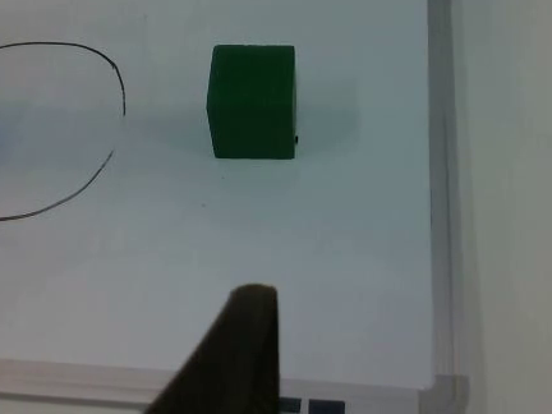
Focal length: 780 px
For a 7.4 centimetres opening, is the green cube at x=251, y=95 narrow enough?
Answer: Yes.
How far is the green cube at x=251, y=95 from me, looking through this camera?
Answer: Approximately 43.6 centimetres.
